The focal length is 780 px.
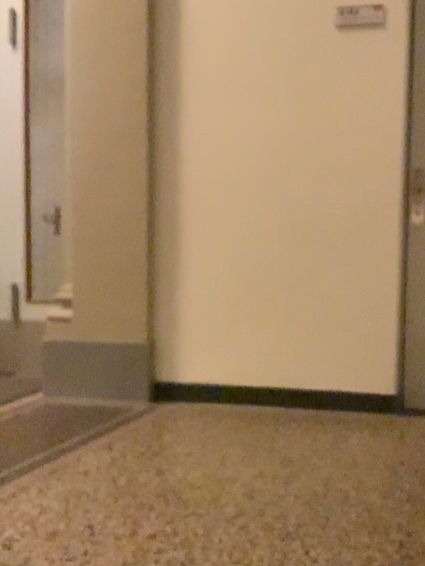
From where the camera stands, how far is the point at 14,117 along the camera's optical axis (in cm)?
445

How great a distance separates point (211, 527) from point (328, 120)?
6.87 feet

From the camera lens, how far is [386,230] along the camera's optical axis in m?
3.42

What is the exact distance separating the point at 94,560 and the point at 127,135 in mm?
2387

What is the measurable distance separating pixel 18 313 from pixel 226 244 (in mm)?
1527

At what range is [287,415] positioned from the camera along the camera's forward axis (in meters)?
3.35

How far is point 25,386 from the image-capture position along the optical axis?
13.0 feet

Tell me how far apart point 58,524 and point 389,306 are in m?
1.93

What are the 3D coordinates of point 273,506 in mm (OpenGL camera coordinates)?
(168, -617, -2142)

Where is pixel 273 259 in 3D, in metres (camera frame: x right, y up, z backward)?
(0.28, 0.11, -3.58)

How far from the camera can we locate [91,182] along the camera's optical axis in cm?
370

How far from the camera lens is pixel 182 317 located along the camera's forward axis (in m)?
3.70

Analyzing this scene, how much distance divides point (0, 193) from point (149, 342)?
1.37m

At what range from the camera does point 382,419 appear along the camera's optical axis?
330 cm

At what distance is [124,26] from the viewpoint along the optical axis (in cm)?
370

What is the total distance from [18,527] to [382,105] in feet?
7.71

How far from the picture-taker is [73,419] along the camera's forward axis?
10.7 feet

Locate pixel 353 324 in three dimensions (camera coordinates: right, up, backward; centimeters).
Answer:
(63, -19, -348)
